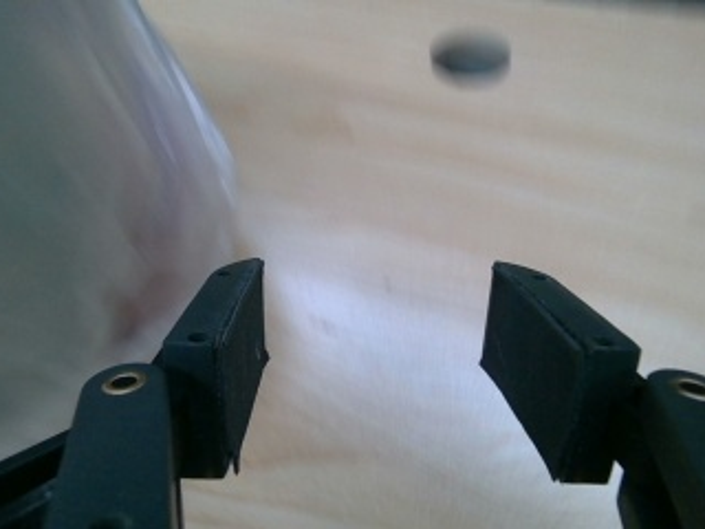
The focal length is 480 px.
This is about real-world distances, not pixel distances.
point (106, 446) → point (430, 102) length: 27 centimeters
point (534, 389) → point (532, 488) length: 11 centimeters
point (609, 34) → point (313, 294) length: 26 centimeters
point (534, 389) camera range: 8 centimeters
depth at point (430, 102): 28 centimeters
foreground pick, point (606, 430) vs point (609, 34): Point (606, 430)
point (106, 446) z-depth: 5 centimeters
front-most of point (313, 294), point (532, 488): Point (532, 488)
